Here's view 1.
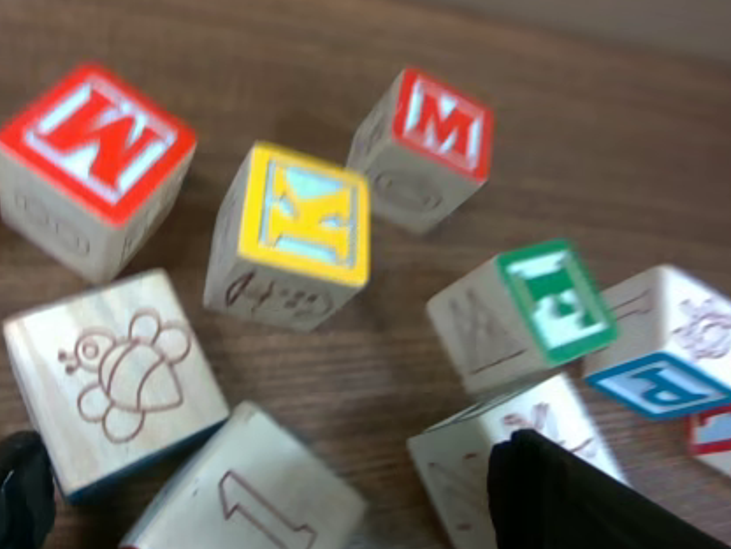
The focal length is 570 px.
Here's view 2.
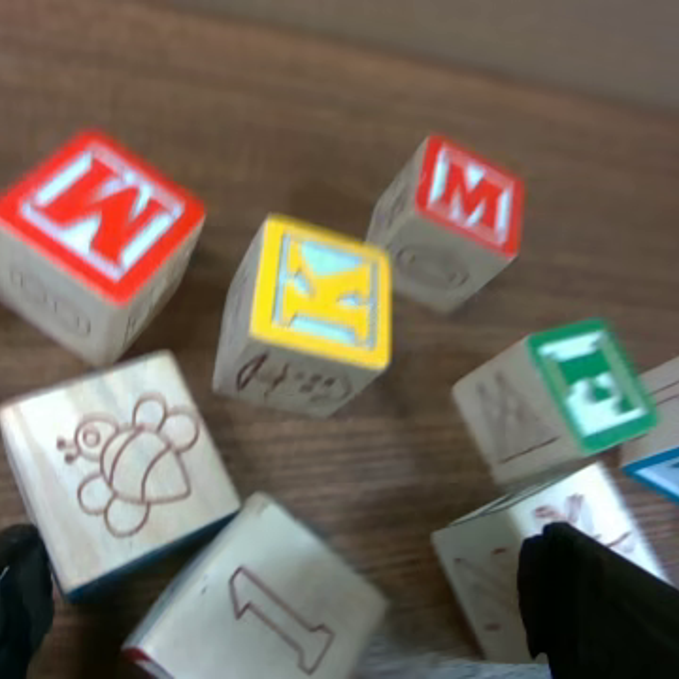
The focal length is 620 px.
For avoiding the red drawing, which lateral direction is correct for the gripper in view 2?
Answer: Right.
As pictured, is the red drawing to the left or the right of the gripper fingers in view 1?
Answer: Left.
